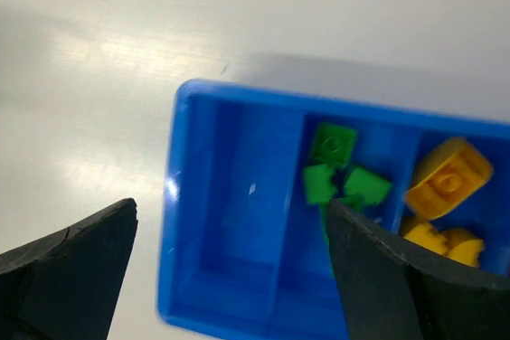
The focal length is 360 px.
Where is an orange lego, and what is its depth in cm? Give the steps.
Location: (455, 169)
Opposite edges: (410, 208), (477, 151)
Span in the image = √((477 − 410)² + (208 − 151)²) = 88 px
True span ≈ 6.6 cm
Depth = focal length × true span ÷ span in the image = 360 × 6.6 ÷ 88 = 27.0 cm
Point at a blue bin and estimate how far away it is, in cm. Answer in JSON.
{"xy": [246, 278], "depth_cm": 35.4}
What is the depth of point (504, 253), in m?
0.263
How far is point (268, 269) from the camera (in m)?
0.353
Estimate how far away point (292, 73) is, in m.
0.317
